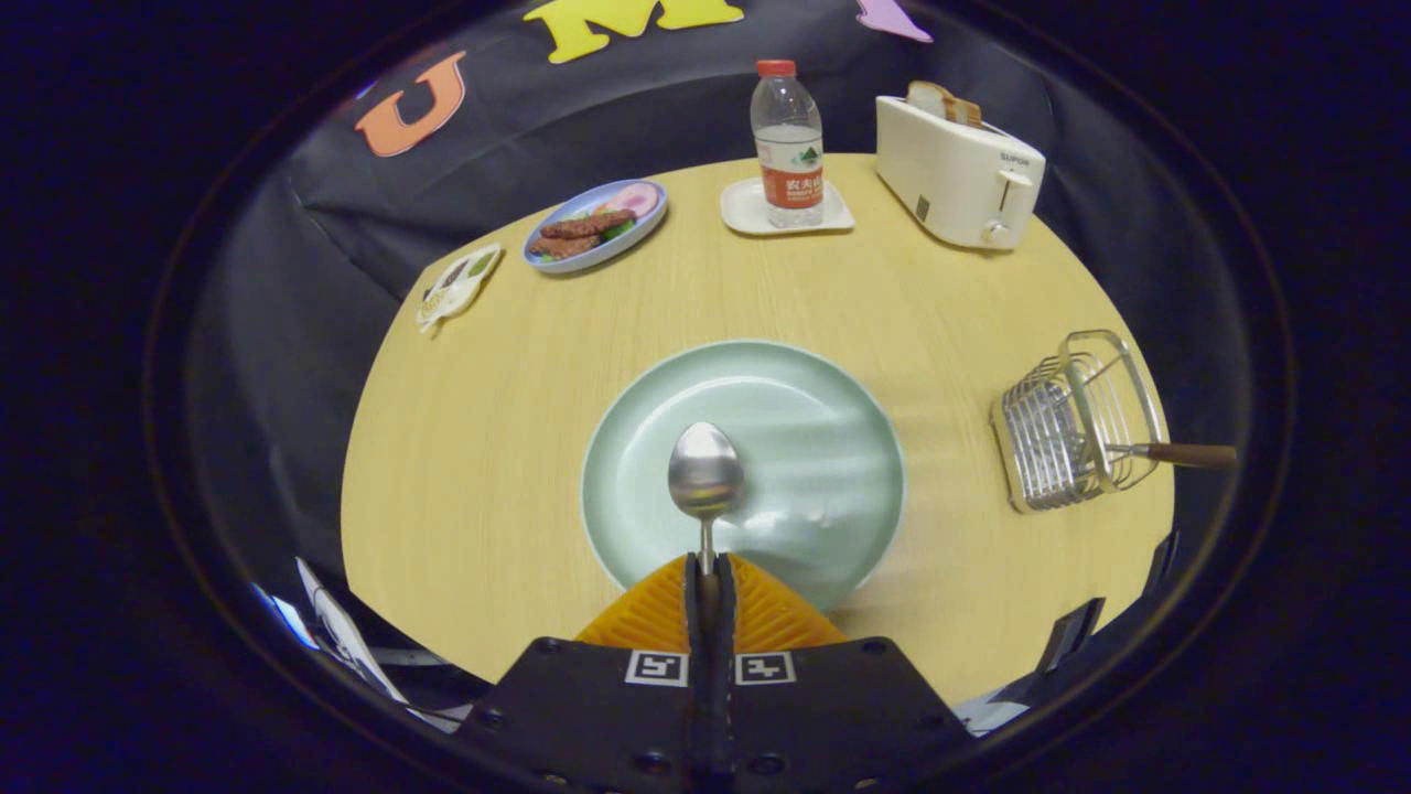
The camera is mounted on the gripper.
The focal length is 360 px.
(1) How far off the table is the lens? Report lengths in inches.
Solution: 8.9 inches.
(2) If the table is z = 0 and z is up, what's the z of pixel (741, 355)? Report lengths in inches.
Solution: 0.7 inches.
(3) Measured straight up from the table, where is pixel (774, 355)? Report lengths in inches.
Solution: 0.8 inches.
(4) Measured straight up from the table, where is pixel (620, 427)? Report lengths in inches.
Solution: 0.7 inches.
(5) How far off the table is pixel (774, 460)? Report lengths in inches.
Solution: 0.0 inches.
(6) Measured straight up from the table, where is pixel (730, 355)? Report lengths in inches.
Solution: 0.7 inches.
